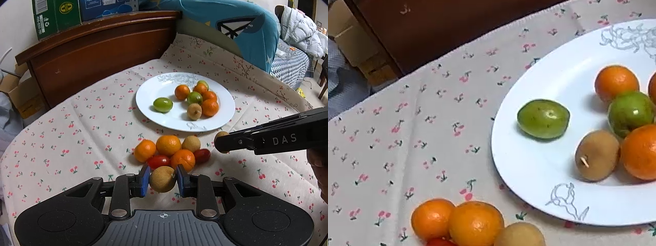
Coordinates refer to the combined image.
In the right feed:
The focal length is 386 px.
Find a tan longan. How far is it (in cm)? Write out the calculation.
Position in the image: (597, 155)
Edge pixels: (597, 130), (597, 181)
Span in pixels = 181 - 130 = 51 px
Actual span: about 3.0 cm
Distance = focal length * actual span / span in pixels = 386 * 3.0 / 51 = 22.7 cm
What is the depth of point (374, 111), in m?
0.425
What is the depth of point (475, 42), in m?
0.421
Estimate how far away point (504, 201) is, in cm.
25.7
